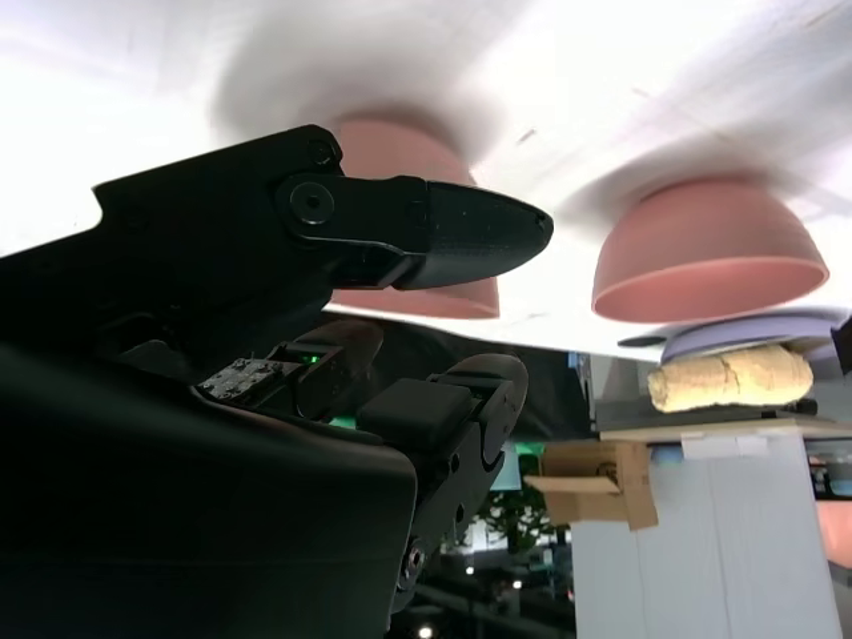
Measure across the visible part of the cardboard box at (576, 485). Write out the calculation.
Physical span ≈ 42.9 cm
Edges: (530, 485), (648, 485)
Span in pixels = 648 - 530 = 118 px
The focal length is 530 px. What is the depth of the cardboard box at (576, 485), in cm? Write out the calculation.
Distance from the camera = focal length · physical span / span in pixels = 530 · 42.9 / 118 = 192.7 cm
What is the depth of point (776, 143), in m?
0.260
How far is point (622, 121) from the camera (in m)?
0.243
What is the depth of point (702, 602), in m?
1.798
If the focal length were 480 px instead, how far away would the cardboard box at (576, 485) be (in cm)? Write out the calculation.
Distance from the camera = focal length · physical span / span in pixels = 480 · 42.9 / 118 = 174.5 cm
